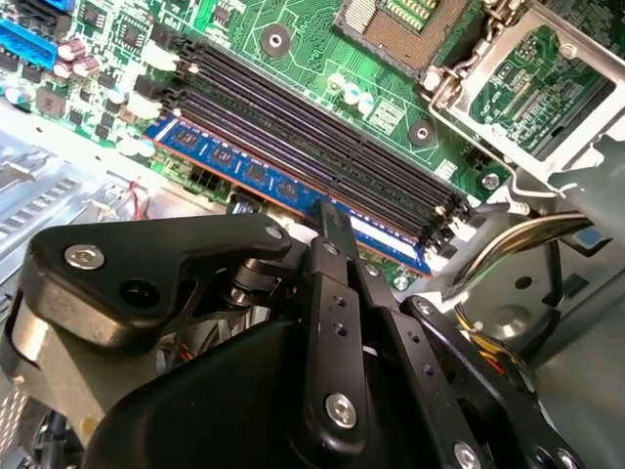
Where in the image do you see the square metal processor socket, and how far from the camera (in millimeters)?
(410,20), 151 millimeters

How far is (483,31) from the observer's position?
15.3cm

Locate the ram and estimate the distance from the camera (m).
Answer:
(250, 173), 0.155 m

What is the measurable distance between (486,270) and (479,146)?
0.07 meters

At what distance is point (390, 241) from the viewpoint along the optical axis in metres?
0.18

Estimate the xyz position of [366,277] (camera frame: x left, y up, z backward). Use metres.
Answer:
(-0.018, -0.014, -0.123)

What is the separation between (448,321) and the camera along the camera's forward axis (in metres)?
0.12

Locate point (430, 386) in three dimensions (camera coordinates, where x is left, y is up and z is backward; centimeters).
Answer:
(-2.4, -3.1, -7.8)

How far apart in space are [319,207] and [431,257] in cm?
7.8

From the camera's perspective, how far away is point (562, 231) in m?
0.19

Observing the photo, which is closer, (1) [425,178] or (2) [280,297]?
(2) [280,297]

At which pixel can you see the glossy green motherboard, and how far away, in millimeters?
[292,49], 157 millimeters

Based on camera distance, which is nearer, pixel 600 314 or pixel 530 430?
pixel 530 430

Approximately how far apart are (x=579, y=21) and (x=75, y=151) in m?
0.23

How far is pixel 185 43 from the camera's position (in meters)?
0.14

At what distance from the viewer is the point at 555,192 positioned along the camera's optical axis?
0.16m

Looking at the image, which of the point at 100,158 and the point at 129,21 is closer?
the point at 129,21

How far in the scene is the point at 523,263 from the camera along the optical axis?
0.734 ft

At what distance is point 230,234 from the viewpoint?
100 mm

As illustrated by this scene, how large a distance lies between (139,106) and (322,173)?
0.271 feet
